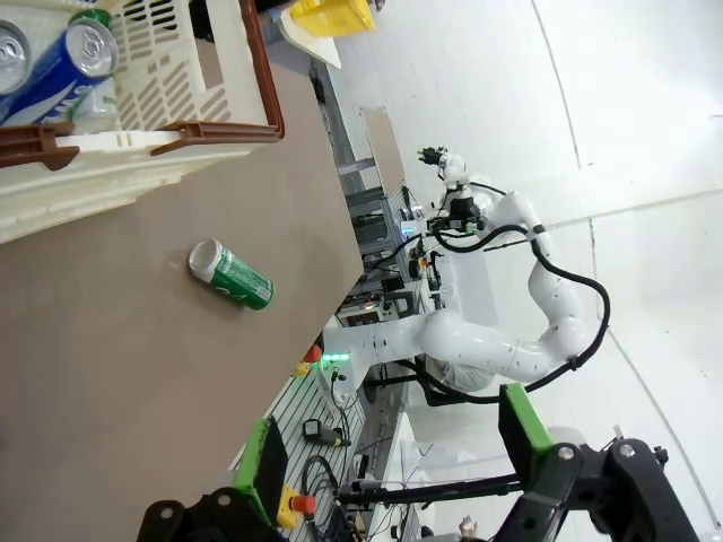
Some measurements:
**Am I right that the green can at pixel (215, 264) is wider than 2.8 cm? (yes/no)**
Yes.

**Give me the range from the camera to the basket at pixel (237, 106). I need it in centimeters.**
33.0 cm.

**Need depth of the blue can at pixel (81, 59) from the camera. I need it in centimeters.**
19.8 cm.

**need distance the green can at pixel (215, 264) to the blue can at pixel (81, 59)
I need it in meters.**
0.309 m.

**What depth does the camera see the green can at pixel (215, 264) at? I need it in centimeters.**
47.8 cm.

